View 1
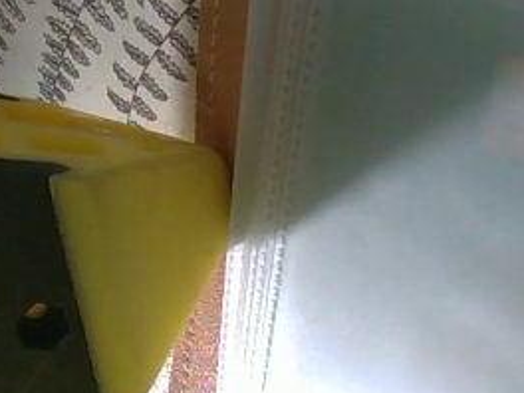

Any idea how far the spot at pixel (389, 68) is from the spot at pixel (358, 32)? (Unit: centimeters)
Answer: 0.6 cm
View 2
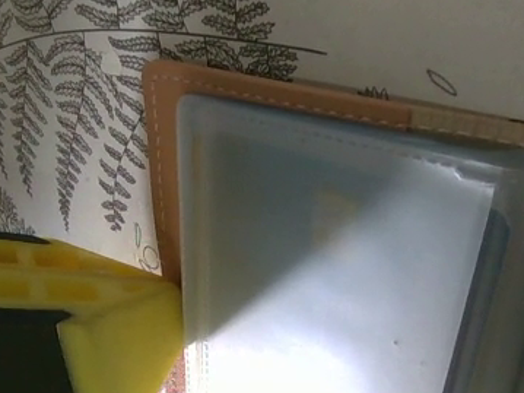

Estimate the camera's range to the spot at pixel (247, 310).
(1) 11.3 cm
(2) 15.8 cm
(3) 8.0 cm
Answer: (1) 11.3 cm
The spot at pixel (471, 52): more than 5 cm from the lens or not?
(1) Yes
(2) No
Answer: (1) Yes
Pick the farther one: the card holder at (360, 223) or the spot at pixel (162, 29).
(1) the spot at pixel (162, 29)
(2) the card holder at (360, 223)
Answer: (1) the spot at pixel (162, 29)
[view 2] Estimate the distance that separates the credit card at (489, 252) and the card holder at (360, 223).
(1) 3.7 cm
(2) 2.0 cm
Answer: (2) 2.0 cm
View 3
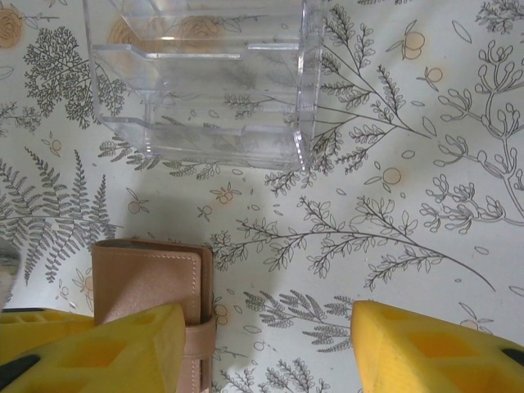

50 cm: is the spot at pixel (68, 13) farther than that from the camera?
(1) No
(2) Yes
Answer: (1) No
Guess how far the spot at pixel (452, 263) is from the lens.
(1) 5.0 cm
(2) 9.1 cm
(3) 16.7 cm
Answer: (3) 16.7 cm
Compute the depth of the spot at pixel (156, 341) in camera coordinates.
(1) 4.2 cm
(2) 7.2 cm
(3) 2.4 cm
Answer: (2) 7.2 cm
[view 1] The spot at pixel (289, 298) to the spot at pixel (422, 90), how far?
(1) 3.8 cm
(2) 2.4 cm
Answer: (1) 3.8 cm
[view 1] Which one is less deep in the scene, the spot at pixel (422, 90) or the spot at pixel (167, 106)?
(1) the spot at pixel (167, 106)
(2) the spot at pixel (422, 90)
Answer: (2) the spot at pixel (422, 90)
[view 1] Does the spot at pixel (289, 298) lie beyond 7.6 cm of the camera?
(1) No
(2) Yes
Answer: (2) Yes
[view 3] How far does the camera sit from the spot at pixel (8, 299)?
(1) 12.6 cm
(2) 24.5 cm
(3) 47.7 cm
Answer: (2) 24.5 cm
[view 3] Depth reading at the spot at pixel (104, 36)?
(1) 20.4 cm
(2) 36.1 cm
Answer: (1) 20.4 cm
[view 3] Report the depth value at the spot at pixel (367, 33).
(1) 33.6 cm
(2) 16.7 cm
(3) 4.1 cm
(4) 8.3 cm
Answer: (2) 16.7 cm
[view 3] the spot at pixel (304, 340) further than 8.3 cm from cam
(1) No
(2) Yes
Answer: (2) Yes
